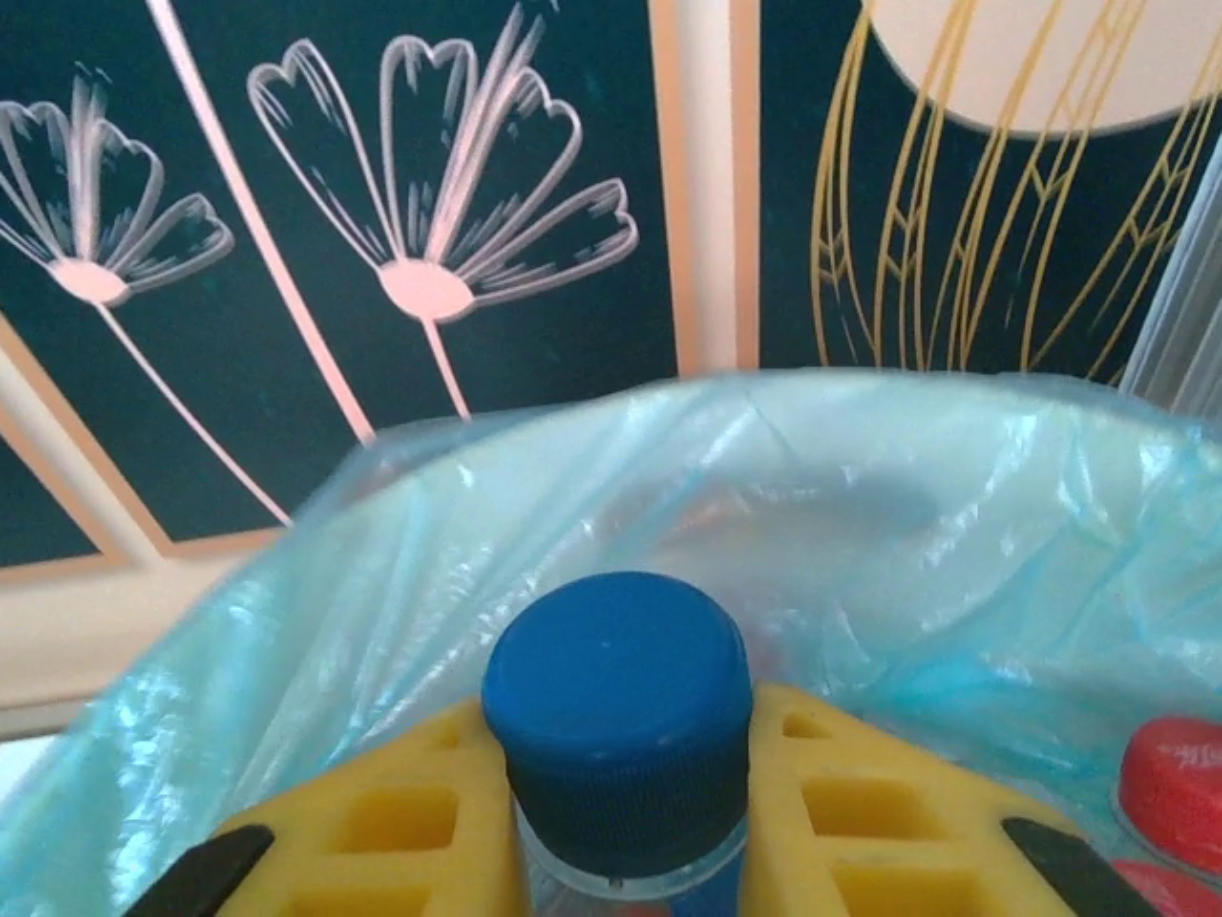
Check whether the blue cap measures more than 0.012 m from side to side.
yep
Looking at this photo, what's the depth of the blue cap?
It's about 0.08 m away.
